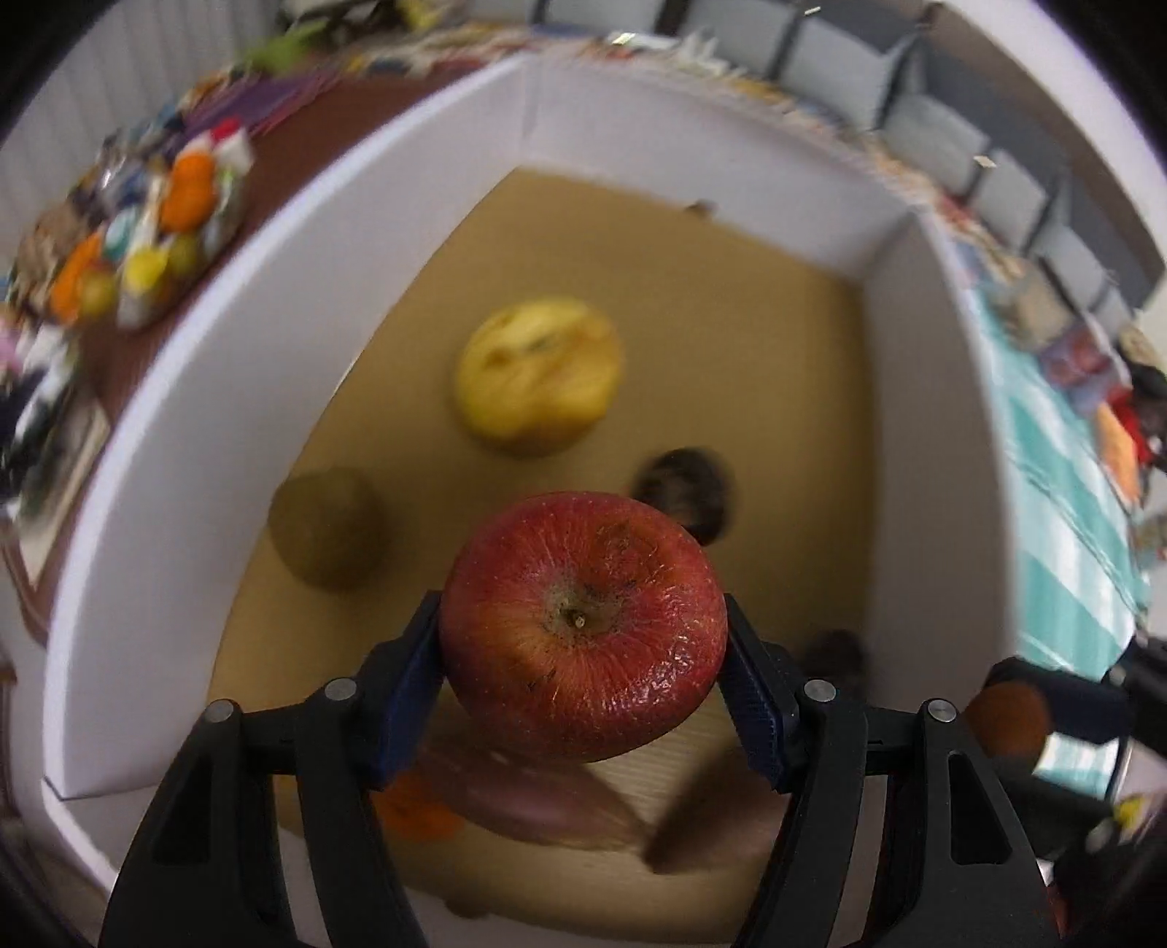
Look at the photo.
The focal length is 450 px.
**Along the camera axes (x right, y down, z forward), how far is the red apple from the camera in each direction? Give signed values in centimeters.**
(0.1, 2.7, 8.5)

